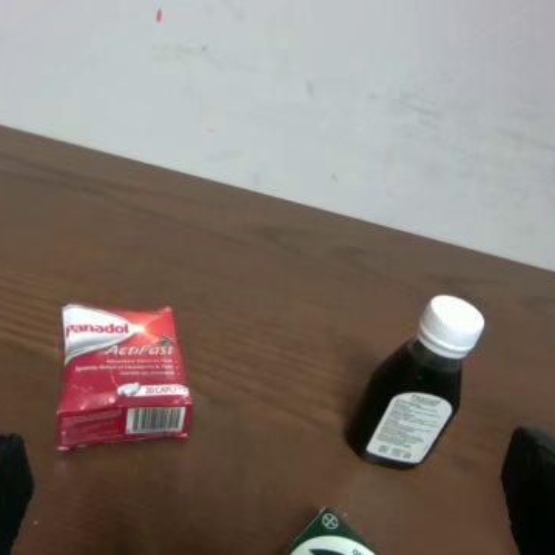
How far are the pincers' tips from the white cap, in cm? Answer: 18.9 centimeters
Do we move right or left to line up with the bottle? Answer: right
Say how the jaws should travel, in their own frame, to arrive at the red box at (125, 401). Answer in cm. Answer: left: 6.8 centimeters, down: 10.3 centimeters, forward: 13.8 centimeters
